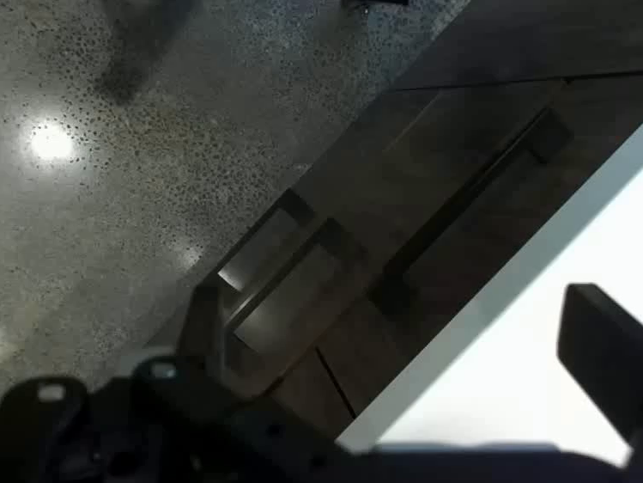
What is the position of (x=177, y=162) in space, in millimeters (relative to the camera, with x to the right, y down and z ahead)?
(-283, -156, 1214)

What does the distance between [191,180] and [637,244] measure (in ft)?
3.036

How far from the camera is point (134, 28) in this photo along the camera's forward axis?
1.140m

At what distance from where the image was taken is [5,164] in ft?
3.757

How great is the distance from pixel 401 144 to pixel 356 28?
0.445 metres

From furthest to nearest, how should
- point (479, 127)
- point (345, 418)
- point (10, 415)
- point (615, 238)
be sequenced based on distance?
point (479, 127), point (345, 418), point (615, 238), point (10, 415)

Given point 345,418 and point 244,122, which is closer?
point 345,418

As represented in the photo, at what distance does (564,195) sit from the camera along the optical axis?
486 mm

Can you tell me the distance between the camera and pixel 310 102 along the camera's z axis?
4.072 feet

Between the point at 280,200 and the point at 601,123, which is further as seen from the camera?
the point at 280,200

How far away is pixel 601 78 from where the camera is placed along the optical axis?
579mm

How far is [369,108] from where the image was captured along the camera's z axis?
122.6cm

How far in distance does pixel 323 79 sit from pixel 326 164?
0.201m

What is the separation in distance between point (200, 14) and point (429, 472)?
1.187 metres

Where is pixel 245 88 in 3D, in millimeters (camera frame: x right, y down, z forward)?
(-148, -298, 1210)

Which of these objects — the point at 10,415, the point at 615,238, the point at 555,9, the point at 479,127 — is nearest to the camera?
the point at 10,415

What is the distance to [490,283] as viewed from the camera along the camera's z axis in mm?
456

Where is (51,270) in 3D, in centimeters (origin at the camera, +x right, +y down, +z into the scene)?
(-53.4, 5.7, 120.9)

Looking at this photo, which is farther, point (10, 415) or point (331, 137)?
point (331, 137)

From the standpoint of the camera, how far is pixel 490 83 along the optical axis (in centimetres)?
78.7

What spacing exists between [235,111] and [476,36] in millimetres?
466

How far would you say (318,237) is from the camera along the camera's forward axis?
85.0 cm

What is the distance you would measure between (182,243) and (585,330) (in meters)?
1.153
